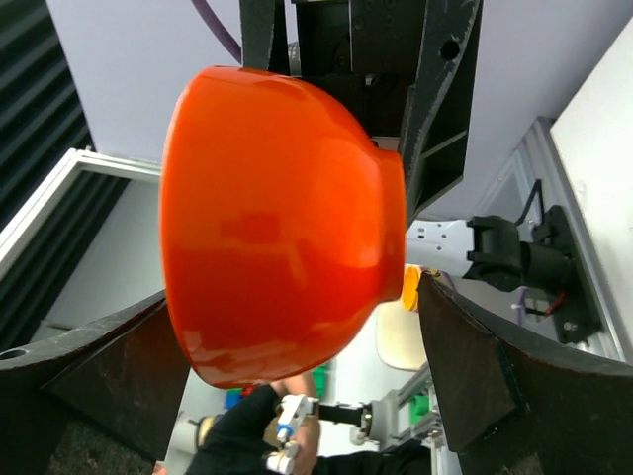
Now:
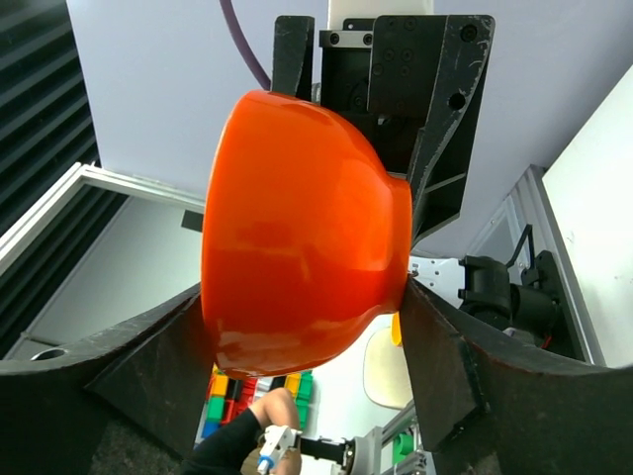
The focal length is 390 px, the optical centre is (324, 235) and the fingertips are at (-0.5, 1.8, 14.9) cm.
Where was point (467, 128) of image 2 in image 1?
[464, 79]
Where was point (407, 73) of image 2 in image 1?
[392, 23]
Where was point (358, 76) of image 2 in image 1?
[339, 32]
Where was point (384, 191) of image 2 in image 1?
[371, 168]
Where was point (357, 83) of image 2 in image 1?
[339, 40]
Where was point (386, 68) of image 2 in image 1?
[367, 20]
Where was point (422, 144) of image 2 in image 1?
[414, 105]
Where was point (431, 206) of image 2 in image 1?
[432, 170]
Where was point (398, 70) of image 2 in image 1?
[381, 21]
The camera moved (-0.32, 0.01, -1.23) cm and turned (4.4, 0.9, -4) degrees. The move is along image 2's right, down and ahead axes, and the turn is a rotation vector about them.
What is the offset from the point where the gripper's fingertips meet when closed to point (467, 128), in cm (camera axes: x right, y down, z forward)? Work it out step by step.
In image 1: (464, 79)
Lens distortion: small
With the camera's turn undone = (464, 79) rotated by (-4.4, -0.9, 4) degrees = (463, 123)
Parallax in y = 123 - 128 = -5 px, too small to triangulate
Depth by eye ~ 20.5 cm
Right of the camera = (x - centre x) * depth / focal length = (467 - 324) * 20.5 / 390 = 7.5 cm
Down from the camera = (y - centre y) * depth / focal length = (128 - 235) * 20.5 / 390 = -5.6 cm
From the fingertips = (right, down, depth) - fingertips = (7.5, -5.6, 20.5) - (-0.5, 1.8, 14.9) = (8.0, -7.4, 5.6) cm
Between the fingers? no
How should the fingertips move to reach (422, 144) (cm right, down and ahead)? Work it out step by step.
In image 1: (414, 105)
Lens distortion: small
With the camera's turn undone = (414, 105) rotated by (-4.4, -0.9, 4) degrees = (413, 144)
Parallax in x = 413 - 422 = -9 px, too small to triangulate
Depth by eye ~ 17.8 cm
Right of the camera = (x - centre x) * depth / focal length = (422 - 324) * 17.8 / 390 = 4.5 cm
Down from the camera = (y - centre y) * depth / focal length = (144 - 235) * 17.8 / 390 = -4.2 cm
From the fingertips = (right, down, depth) - fingertips = (4.5, -4.2, 17.8) - (-0.5, 1.8, 14.9) = (5.0, -6.0, 2.9) cm
Between the fingers? no
